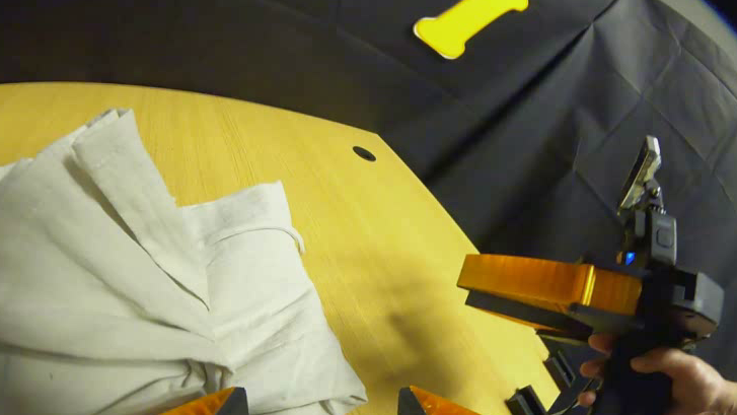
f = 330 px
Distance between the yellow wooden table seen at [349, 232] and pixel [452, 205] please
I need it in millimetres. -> 565 millimetres
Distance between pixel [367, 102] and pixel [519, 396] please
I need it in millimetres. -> 652 millimetres
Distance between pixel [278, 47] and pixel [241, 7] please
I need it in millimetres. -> 110 millimetres
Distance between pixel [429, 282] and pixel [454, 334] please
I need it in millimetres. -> 89 millimetres
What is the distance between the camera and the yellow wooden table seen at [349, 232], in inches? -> 16.6 inches
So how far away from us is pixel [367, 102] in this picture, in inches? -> 26.2 inches
